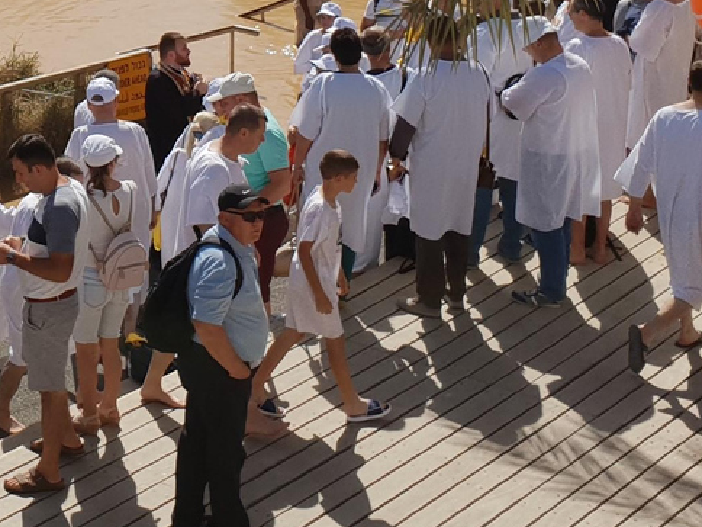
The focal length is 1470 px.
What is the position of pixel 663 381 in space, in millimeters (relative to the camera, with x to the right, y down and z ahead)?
(1534, 577, 7208)

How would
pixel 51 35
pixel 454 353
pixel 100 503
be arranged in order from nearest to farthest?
pixel 100 503, pixel 454 353, pixel 51 35

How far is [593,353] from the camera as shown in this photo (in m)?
7.47

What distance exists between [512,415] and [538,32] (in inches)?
78.3

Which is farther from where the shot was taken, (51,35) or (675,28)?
(51,35)

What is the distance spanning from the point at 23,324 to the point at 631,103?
4457mm

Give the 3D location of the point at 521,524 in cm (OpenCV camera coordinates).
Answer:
(70, 108, 607)

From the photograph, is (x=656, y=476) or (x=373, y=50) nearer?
(x=656, y=476)

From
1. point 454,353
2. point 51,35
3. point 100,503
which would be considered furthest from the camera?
point 51,35

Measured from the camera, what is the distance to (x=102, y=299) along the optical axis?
6.45m

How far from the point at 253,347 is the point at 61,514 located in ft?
3.92

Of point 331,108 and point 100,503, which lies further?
point 331,108

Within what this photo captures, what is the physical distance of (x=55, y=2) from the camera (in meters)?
21.5

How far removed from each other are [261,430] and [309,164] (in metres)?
1.62

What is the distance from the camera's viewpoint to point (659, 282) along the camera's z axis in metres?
8.22

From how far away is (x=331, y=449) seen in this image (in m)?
6.60

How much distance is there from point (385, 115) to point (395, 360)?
1.26m

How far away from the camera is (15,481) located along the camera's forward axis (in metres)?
6.21

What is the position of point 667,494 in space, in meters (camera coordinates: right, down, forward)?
(1.35, 0.99, 6.28)

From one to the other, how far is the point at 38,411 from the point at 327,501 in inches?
83.0

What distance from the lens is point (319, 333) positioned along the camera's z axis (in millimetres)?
6570

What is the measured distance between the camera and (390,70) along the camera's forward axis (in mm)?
8038

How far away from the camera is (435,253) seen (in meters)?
7.67
